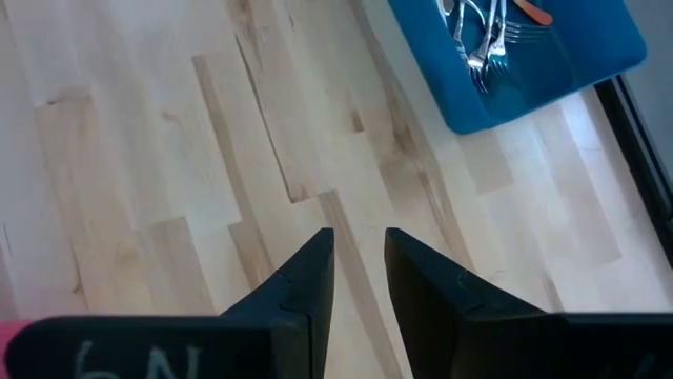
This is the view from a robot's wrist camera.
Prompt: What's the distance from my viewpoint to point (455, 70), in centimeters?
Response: 28.9cm.

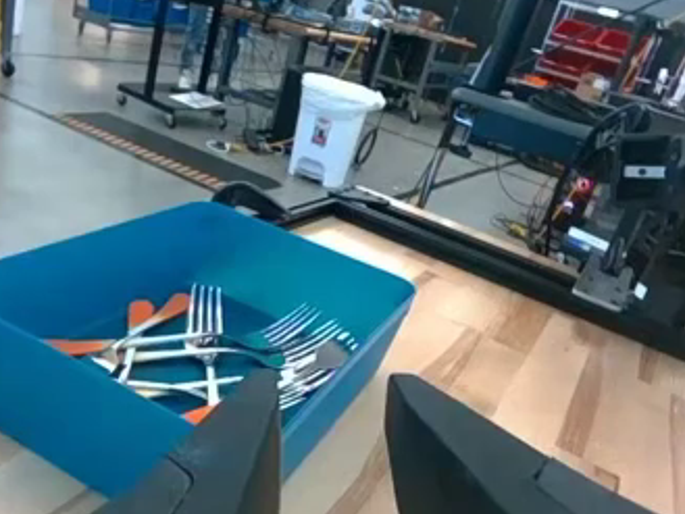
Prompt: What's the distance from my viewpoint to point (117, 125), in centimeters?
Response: 432.2cm.

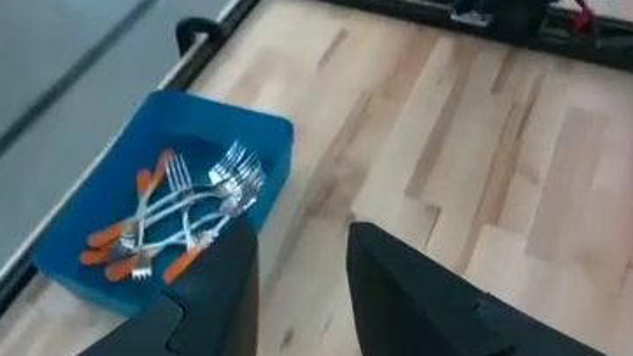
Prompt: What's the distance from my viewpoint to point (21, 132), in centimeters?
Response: 190.5cm.

